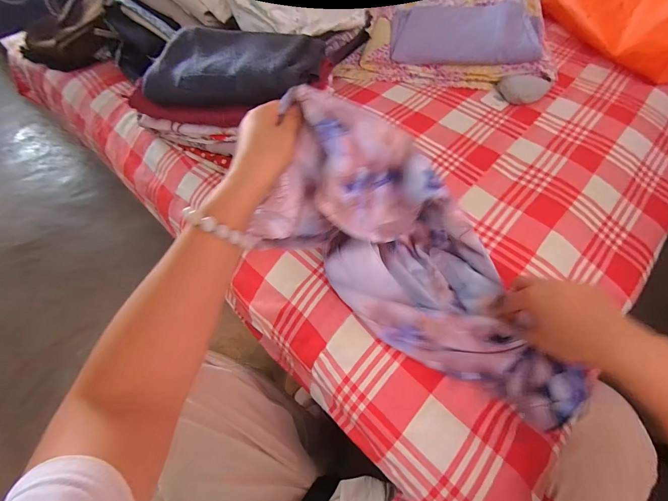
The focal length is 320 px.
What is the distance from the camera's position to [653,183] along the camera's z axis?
543 mm

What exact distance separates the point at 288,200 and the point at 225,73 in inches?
11.22

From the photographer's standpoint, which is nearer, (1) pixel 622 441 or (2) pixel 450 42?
(1) pixel 622 441

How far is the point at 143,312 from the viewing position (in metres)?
0.257

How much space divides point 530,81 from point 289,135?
557mm

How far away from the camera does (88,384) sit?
0.239 meters

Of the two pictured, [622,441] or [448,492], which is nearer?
[448,492]

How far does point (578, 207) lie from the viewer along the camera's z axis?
501mm

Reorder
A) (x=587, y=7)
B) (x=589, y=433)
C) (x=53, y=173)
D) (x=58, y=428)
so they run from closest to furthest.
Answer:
1. (x=58, y=428)
2. (x=589, y=433)
3. (x=587, y=7)
4. (x=53, y=173)

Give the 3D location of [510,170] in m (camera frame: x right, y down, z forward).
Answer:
(0.301, -0.137, 0.539)

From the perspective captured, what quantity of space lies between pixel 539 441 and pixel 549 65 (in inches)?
26.64

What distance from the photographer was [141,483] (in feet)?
0.804

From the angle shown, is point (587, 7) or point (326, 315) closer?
point (326, 315)

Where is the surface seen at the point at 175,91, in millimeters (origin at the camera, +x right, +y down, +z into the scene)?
(-262, -263, 523)

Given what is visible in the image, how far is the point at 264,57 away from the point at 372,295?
41.2 cm

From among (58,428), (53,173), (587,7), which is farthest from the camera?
(53,173)

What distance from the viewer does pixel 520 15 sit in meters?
0.675

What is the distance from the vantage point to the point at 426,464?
0.340m

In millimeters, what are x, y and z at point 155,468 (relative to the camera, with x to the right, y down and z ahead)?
(-146, 178, 258)

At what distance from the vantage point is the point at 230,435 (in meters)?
0.435

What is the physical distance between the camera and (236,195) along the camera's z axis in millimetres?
297

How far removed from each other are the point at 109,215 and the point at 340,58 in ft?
3.943

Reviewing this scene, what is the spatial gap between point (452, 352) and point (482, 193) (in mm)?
280
